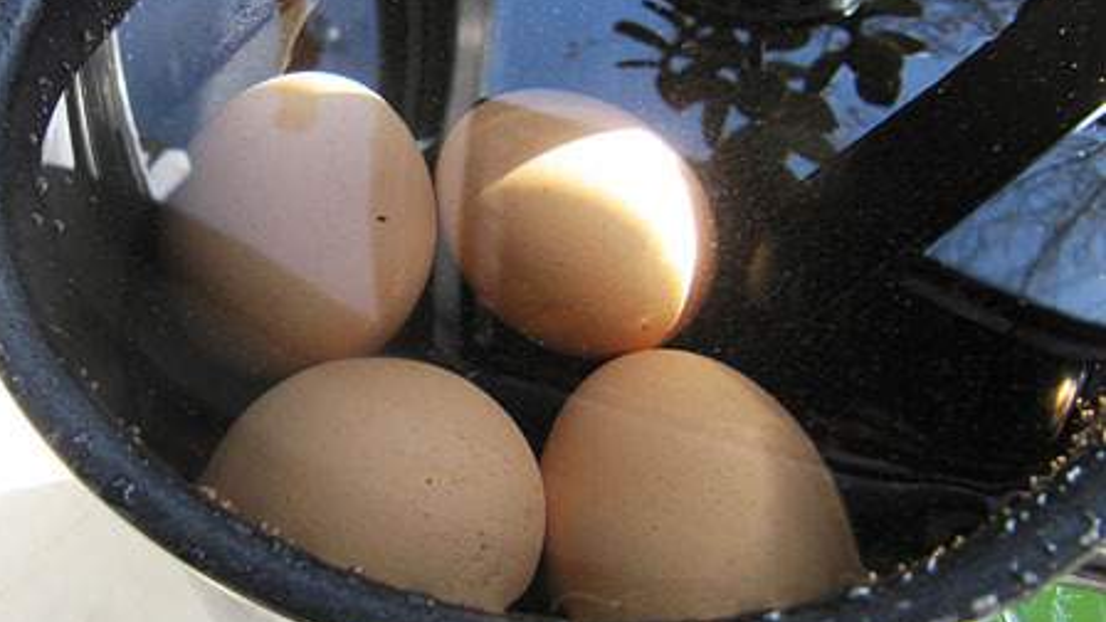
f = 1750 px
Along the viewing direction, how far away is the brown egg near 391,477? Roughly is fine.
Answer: 26 centimetres.
